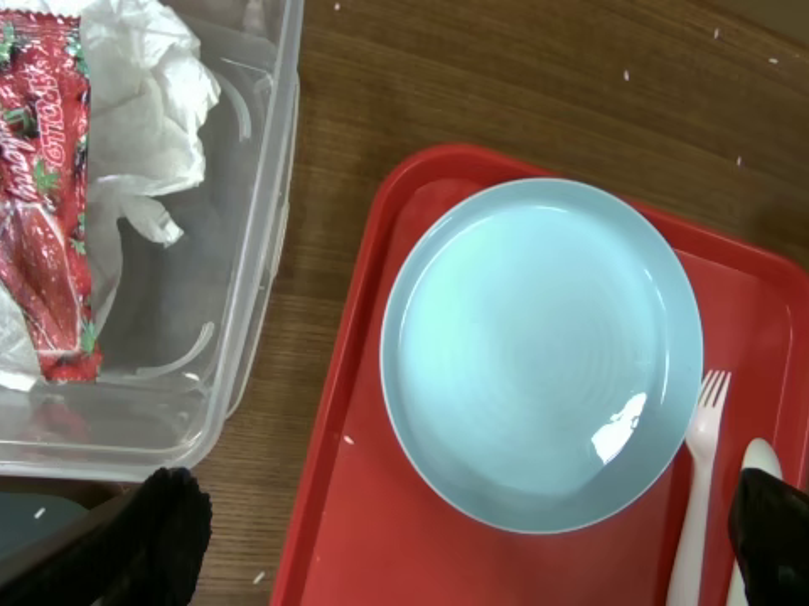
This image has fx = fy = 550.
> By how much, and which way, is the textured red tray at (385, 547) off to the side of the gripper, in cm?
4.2 left
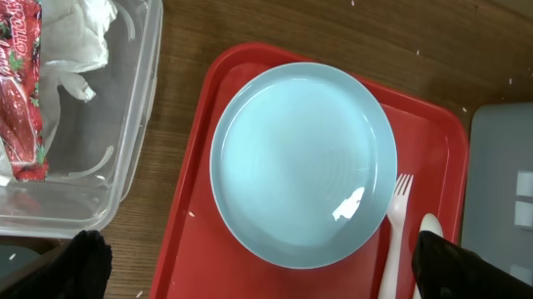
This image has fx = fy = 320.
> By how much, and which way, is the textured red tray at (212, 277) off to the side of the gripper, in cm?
4.2 left
